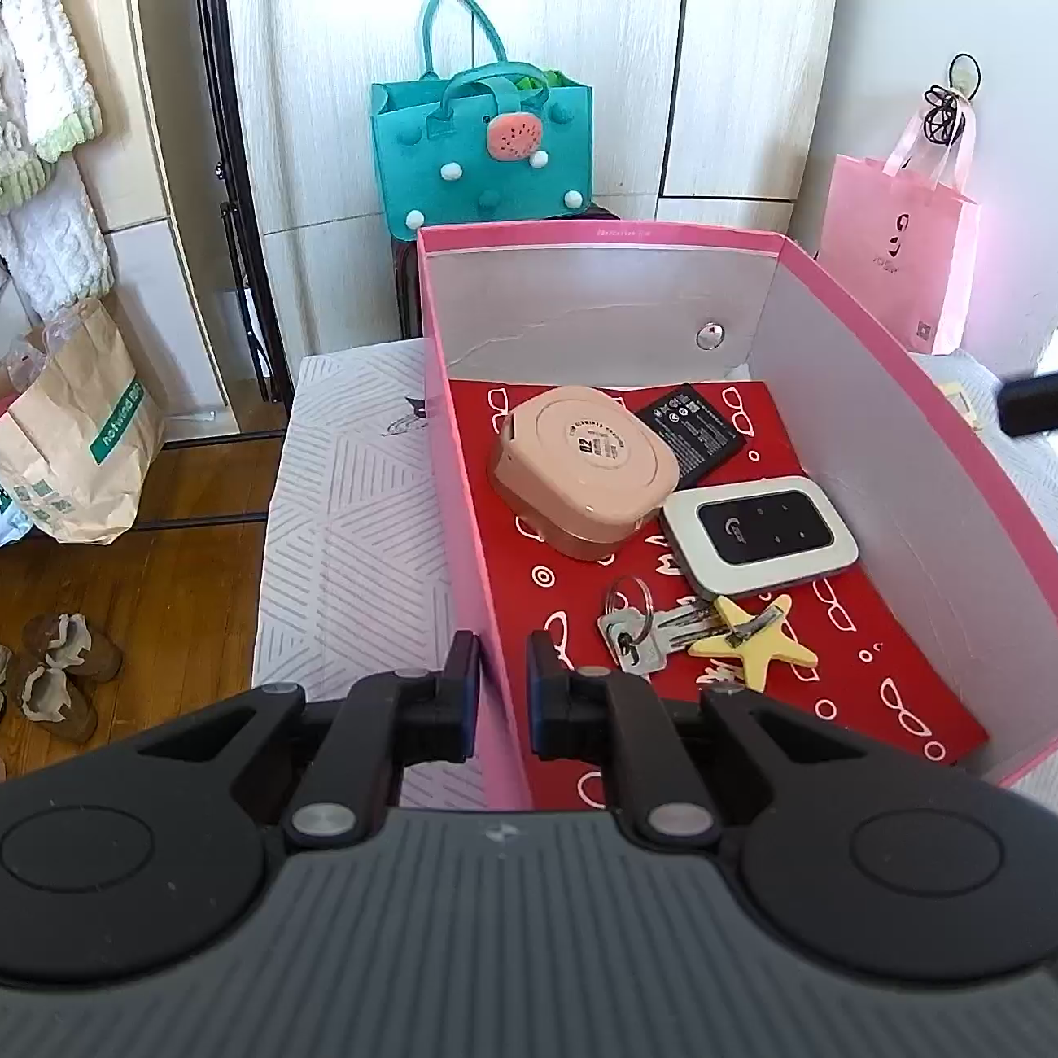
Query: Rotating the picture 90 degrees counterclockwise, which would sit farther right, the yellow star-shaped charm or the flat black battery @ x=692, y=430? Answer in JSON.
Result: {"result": "the yellow star-shaped charm"}
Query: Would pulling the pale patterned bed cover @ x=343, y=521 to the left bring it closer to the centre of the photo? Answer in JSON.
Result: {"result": "no"}
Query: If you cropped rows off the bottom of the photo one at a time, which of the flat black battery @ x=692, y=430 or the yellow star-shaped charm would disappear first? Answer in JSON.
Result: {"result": "the yellow star-shaped charm"}
